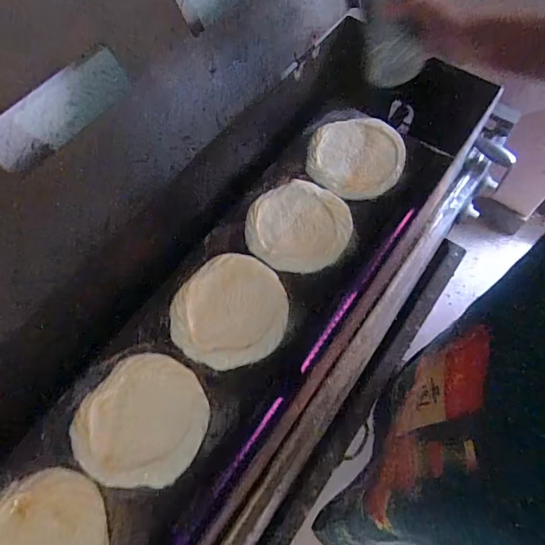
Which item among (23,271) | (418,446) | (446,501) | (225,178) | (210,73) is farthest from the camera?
(225,178)

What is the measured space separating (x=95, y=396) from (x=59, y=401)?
0.154 ft

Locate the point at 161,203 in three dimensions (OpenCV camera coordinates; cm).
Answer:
(-14.3, -9.2, 55.9)

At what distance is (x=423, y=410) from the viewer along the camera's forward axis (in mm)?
436

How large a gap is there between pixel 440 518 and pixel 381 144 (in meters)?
0.481

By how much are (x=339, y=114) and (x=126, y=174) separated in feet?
1.130

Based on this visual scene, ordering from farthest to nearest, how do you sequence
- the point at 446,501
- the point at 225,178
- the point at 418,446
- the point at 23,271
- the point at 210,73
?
the point at 225,178
the point at 210,73
the point at 23,271
the point at 418,446
the point at 446,501

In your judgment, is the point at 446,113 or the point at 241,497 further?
the point at 446,113

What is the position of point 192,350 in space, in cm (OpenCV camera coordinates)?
(-9.6, 9.1, 54.0)

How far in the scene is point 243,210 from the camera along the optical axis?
0.614 meters

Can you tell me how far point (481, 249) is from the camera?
1446 millimetres

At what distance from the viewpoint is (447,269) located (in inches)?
31.57

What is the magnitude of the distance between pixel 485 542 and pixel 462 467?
0.156 feet

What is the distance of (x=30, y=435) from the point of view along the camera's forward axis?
1.702 feet

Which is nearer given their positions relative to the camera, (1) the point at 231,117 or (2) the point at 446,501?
(2) the point at 446,501

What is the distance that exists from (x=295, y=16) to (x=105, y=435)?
593mm

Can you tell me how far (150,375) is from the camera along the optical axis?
527mm

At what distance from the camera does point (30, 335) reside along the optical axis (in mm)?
504

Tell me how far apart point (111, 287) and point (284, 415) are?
31.0 cm

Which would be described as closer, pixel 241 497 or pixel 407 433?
pixel 407 433

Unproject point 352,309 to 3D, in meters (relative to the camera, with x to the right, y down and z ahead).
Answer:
(0.132, 0.057, 0.705)

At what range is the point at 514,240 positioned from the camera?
143.7 centimetres

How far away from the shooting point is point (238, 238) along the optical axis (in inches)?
24.36
